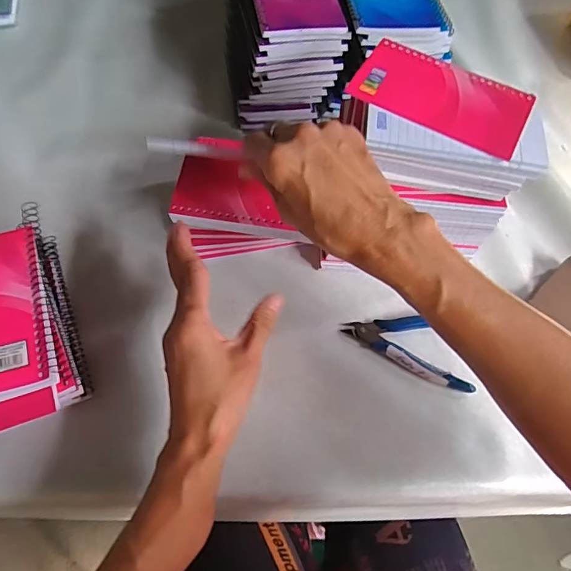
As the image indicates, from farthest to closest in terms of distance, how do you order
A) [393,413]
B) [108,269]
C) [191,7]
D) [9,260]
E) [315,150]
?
[191,7] > [108,269] > [393,413] > [9,260] > [315,150]

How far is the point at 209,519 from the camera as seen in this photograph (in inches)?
10.95

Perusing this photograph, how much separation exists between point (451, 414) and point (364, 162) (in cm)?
22.8

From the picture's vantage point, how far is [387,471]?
36.0 cm

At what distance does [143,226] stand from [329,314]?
20.7 cm

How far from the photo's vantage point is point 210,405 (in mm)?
270

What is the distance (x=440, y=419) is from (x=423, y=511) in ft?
0.335

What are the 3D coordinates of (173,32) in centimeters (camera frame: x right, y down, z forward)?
(-14.6, -32.8, 59.1)

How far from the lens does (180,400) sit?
27.6 cm

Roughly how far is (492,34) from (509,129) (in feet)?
1.338

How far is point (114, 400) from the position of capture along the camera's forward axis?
1.212ft

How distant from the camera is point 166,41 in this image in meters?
0.583

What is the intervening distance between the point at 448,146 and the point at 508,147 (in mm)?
44

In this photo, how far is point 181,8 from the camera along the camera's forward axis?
608 millimetres

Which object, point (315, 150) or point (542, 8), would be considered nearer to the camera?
point (315, 150)

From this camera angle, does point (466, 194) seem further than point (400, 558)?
No

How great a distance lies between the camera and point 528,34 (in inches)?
25.48

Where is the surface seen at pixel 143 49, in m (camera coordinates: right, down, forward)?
(-0.182, -0.300, 0.577)

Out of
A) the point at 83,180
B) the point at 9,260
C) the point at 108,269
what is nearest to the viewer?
the point at 9,260

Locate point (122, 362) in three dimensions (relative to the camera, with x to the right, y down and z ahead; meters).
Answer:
(-0.141, 0.067, 0.382)

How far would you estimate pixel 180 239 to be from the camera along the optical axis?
1.026 ft

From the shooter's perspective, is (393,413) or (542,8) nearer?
(393,413)

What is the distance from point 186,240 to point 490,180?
22.7 cm
